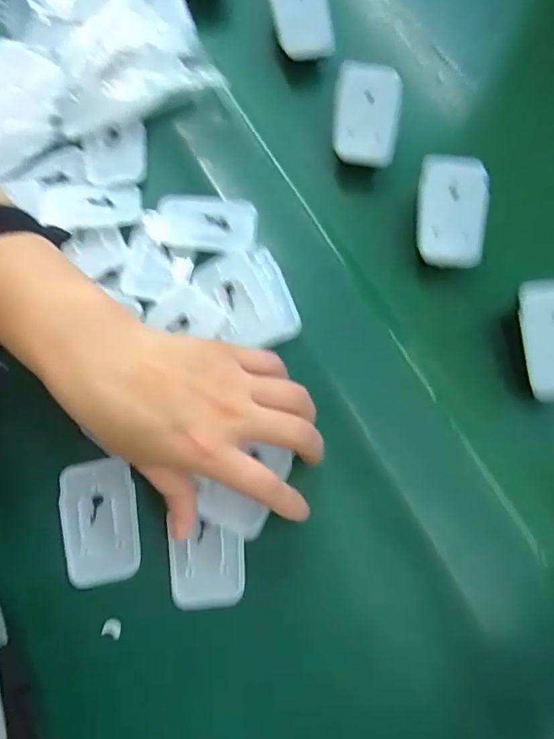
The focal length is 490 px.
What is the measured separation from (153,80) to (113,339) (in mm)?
231

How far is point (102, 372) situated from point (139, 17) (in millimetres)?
297

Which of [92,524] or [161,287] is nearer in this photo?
[92,524]

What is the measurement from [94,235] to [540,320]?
0.984 ft

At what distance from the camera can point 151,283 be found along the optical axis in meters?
0.339

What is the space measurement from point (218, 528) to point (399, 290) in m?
0.223

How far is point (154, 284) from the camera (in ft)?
1.110

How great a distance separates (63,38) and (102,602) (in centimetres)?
39.8

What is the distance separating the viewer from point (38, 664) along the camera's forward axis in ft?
0.986

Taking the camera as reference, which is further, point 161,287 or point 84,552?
point 161,287

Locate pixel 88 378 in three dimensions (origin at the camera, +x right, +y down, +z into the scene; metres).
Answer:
(-0.087, 0.004, 0.226)

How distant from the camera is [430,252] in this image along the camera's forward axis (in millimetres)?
336

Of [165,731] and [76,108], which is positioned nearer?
[165,731]

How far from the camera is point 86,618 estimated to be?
1.029 ft

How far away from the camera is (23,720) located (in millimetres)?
289

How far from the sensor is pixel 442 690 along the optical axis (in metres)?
0.297

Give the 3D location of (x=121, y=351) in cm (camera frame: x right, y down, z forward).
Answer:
(-7.3, -0.8, 23.0)

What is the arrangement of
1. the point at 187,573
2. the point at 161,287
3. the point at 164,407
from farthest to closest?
the point at 161,287 > the point at 187,573 > the point at 164,407

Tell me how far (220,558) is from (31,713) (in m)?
0.145

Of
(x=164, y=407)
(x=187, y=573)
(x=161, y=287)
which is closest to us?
(x=164, y=407)

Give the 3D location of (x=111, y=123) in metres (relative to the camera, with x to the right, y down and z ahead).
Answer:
(-0.124, -0.183, 0.366)

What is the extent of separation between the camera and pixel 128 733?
11.75 inches

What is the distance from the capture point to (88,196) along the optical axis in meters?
0.355
